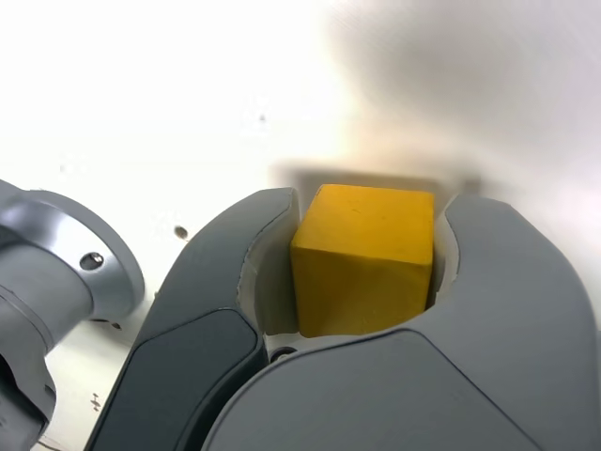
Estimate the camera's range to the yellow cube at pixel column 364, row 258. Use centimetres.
10.1cm
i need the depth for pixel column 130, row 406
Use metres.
0.061m
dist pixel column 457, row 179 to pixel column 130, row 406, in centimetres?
13.2cm
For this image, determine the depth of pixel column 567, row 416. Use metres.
0.050m
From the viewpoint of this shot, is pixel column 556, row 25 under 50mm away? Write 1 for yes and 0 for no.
0
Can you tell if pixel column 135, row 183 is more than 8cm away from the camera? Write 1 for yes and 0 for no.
1
